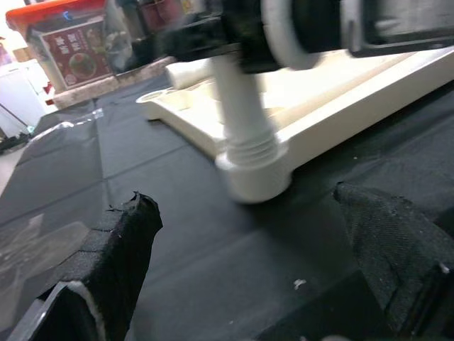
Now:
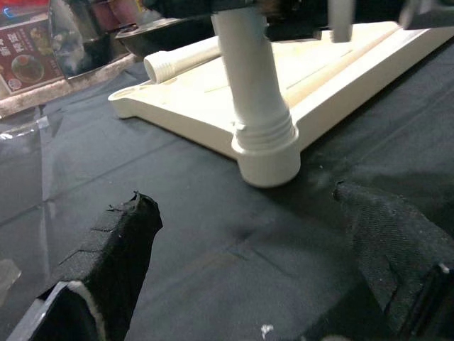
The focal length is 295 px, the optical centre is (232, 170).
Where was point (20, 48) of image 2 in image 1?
[78, 47]
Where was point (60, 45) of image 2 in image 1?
[112, 45]
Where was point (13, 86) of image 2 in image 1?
[69, 81]
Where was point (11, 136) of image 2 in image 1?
[72, 125]
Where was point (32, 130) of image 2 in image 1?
[89, 119]
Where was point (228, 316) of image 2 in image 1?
[265, 273]
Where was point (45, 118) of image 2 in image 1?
[100, 109]
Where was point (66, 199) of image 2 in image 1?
[122, 178]
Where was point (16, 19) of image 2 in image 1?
[75, 21]
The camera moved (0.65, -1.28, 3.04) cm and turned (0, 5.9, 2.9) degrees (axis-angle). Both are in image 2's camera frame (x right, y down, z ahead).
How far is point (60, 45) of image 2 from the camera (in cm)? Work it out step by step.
Match in image 1: (112, 45)
Lens distortion: small
With the camera's turn undone = (112, 45) rotated by (0, -5.9, -2.9) degrees = (68, 46)
Disparity in x = 68 - 60 = 8 px, too small to triangulate
Estimated depth ≈ 94.8 cm
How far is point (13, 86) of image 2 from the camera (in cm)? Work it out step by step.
Match in image 1: (69, 81)
Lens distortion: small
With the camera's turn undone = (69, 81) rotated by (0, -5.9, -2.9) degrees = (22, 85)
Disparity in x = 22 - 13 = 9 px, too small to triangulate
Estimated depth ≈ 94.0 cm
